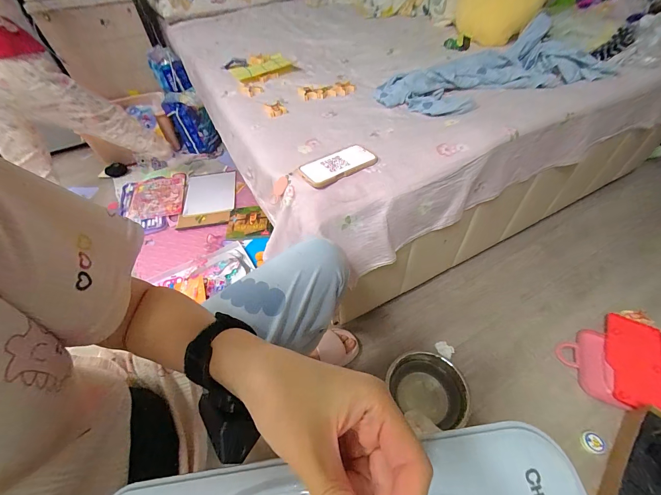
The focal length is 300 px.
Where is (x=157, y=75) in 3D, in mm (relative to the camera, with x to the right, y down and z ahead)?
(-845, -840, 1460)

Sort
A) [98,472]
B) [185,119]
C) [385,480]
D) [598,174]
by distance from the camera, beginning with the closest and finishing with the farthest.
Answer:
[385,480] → [98,472] → [598,174] → [185,119]

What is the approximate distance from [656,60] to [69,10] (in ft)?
7.219

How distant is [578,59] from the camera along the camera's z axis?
83.4 cm

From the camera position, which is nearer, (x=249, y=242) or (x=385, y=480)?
(x=385, y=480)

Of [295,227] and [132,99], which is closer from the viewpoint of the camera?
[295,227]

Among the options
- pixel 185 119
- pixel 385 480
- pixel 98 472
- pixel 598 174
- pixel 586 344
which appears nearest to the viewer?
pixel 385 480

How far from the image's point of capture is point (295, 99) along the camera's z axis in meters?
0.836

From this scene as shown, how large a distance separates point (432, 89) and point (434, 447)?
859 mm

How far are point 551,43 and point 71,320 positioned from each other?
1.285 metres

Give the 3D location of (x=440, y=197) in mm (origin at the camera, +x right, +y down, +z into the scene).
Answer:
(241, -109, 656)

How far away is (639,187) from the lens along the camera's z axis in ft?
4.137

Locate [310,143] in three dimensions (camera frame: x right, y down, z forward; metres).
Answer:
(-0.046, -0.237, 0.677)

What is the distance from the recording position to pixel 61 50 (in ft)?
4.575

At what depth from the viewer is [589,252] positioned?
105.9cm

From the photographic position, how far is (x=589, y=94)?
77.4 centimetres

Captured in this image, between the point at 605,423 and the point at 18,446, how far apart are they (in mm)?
1035

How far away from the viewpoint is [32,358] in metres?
0.227

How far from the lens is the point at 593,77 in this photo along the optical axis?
0.799 metres

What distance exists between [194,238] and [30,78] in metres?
0.672

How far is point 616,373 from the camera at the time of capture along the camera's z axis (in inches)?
30.74

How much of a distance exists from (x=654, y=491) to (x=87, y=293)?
3.557 feet

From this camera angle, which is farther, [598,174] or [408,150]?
[598,174]
